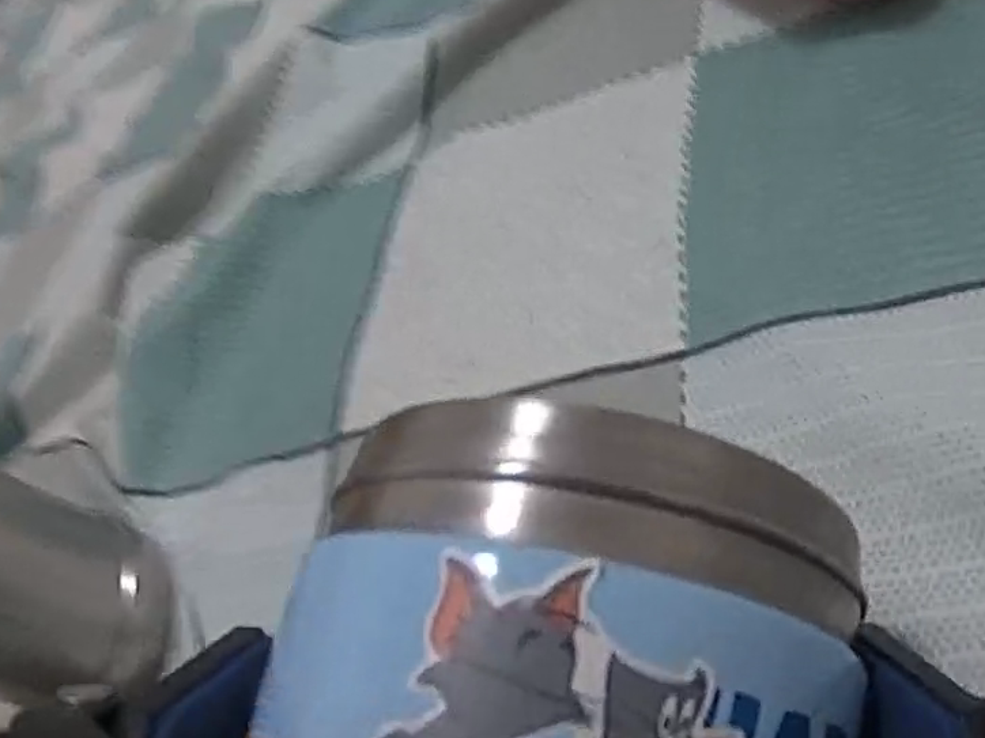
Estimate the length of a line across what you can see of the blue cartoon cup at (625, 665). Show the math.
Physical span ≈ 6.4 cm
Edge pixels: (272, 655), (862, 673)
Span in the image = sqrt((862 - 272)^2 + (673 - 655)^2) = 590 px
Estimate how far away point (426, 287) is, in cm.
27.4
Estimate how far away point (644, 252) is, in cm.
23.5
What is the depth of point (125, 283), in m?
0.35
